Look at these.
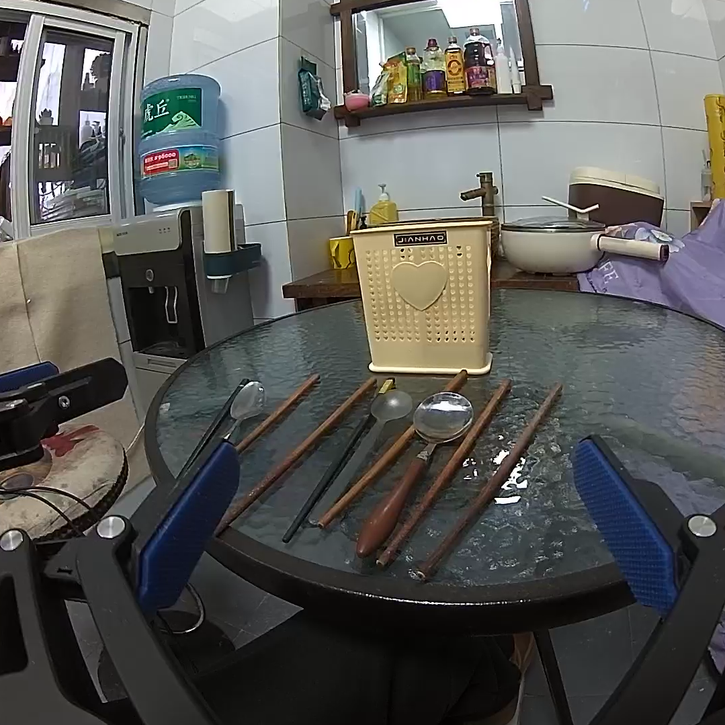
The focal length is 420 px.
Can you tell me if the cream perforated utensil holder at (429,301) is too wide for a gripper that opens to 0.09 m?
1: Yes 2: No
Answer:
1: Yes
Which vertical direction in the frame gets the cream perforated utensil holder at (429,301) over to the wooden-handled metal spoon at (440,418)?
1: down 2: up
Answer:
1: down
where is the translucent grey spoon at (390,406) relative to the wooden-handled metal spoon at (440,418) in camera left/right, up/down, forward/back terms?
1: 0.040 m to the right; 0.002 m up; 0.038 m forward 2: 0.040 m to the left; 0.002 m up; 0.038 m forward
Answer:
2: 0.040 m to the left; 0.002 m up; 0.038 m forward
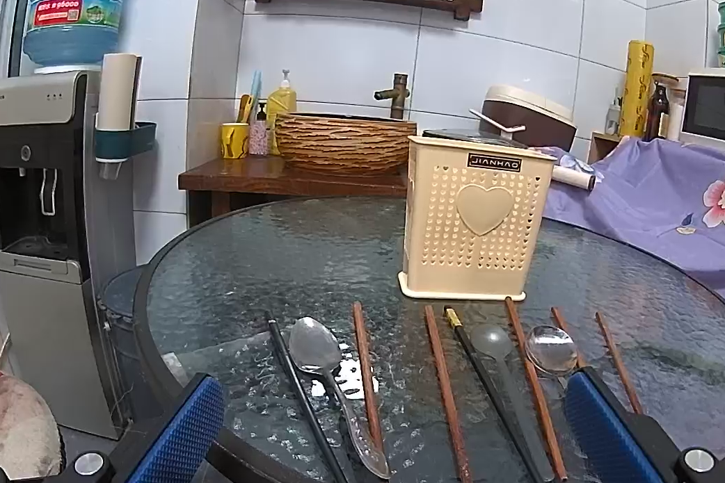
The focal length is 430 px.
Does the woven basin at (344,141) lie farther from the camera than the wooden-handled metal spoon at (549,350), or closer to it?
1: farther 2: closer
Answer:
1: farther
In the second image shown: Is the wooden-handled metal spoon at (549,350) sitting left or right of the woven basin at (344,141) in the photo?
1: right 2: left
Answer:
1: right
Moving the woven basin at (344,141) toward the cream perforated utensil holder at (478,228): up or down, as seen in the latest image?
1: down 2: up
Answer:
1: down
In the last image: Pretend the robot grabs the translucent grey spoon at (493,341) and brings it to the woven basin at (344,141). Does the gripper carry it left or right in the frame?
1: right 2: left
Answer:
2: left
